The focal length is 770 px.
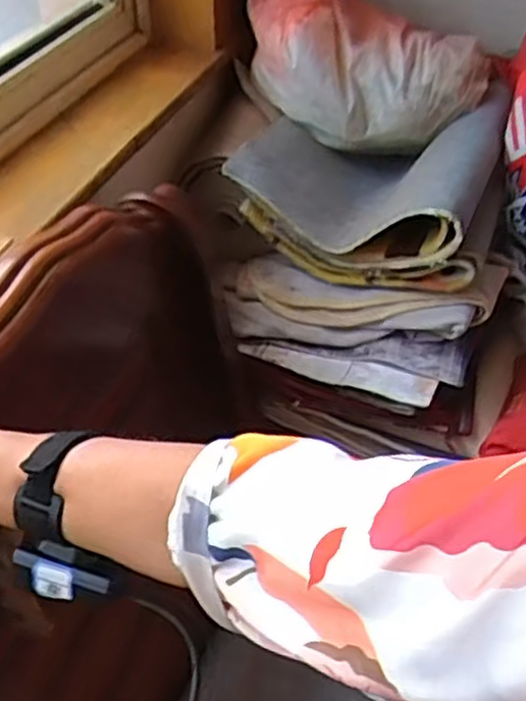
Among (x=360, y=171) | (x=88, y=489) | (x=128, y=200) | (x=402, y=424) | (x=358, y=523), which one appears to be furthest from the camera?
(x=360, y=171)

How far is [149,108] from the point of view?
3.406ft

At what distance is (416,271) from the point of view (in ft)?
3.253

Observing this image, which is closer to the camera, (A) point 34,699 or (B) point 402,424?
(A) point 34,699

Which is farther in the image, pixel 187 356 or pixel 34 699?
pixel 187 356

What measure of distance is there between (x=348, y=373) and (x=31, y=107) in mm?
489

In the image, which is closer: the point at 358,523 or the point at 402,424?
the point at 358,523

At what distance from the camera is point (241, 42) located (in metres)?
1.116

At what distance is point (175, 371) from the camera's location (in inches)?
37.89

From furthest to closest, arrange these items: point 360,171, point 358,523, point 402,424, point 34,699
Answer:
point 360,171
point 402,424
point 34,699
point 358,523

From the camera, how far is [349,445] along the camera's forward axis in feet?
3.474

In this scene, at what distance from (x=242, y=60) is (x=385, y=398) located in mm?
520

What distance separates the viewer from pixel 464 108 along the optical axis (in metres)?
1.097

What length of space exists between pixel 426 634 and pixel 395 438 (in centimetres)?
77.3

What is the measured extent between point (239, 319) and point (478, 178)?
1.210 ft

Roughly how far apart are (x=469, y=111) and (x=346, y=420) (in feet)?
1.512

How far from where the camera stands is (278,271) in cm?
106.8

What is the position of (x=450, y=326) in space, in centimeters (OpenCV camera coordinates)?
(24.7, -2.9, 100.3)

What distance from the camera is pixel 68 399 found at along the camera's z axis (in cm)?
96.1

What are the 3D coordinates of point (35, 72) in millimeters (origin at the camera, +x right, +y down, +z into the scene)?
(-256, -310, 945)

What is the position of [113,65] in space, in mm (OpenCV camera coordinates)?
(-187, -358, 1055)

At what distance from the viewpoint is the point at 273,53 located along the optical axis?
108.7 cm

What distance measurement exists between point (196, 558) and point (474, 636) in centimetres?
16.6
